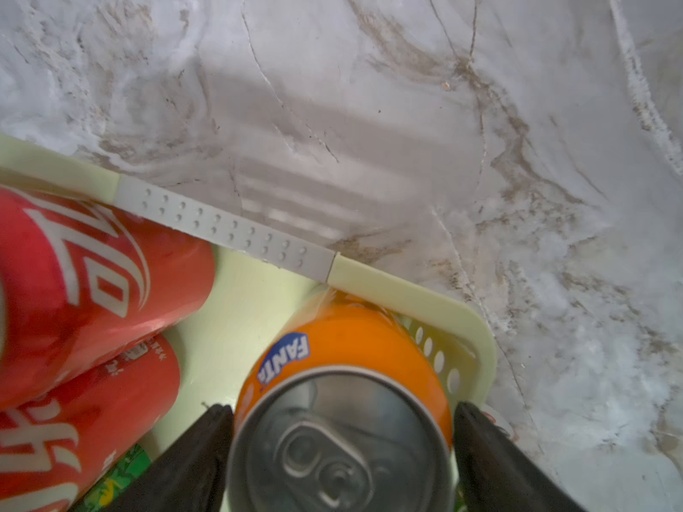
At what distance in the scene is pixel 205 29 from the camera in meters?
0.175

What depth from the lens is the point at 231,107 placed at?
0.585 ft

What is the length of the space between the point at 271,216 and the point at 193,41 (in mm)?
110

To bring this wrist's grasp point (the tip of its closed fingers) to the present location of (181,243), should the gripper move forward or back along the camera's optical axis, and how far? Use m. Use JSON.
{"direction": "forward", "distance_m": 0.049}

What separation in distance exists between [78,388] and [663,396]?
32.3 cm

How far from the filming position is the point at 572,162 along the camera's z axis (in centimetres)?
17.3

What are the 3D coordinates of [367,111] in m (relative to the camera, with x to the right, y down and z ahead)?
(0.016, -0.082, 0.175)

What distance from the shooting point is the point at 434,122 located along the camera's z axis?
17.4 cm

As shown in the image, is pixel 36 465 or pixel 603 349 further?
pixel 603 349

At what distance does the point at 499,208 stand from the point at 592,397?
12.9cm

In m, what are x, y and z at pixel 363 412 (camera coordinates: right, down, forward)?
(0.005, 0.035, 0.070)

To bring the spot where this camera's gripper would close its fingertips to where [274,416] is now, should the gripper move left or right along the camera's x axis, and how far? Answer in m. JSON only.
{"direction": "left", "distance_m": 0.018}

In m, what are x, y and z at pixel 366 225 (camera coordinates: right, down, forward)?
(0.016, -0.018, 0.181)

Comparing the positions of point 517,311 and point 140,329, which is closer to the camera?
point 140,329

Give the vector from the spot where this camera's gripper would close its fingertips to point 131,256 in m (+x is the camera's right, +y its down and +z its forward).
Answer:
(-0.080, -0.050, 0.013)

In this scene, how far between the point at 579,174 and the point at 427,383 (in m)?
0.174

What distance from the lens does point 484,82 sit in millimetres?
171

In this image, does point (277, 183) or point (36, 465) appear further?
point (277, 183)

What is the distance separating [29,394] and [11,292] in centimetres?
3.4

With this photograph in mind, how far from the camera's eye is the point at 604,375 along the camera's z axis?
0.596ft

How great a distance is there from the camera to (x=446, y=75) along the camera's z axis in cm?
17.2

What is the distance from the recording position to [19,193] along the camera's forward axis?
86mm

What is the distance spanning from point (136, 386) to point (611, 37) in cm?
32.1

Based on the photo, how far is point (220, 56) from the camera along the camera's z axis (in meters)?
0.176

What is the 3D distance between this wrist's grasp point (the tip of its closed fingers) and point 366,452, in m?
0.027
